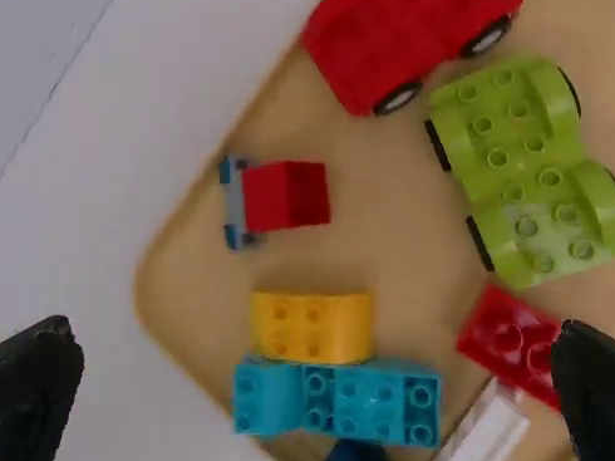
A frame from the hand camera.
### dist the teal block at (x=338, y=403) to the red block at (x=510, y=344)? I need it in centimetres.
8.5 cm.

### Looking at the picture, what's the actual width of the yellow block at (x=313, y=328)? I need it in centimetres.
3.3 cm.

### wondering how long the yellow block at (x=313, y=328) is
I need it in centimetres.
6.3 cm.

### What's the z-distance of the yellow block at (x=313, y=328) from the camera? I need it in centimetres.
23.9 cm.

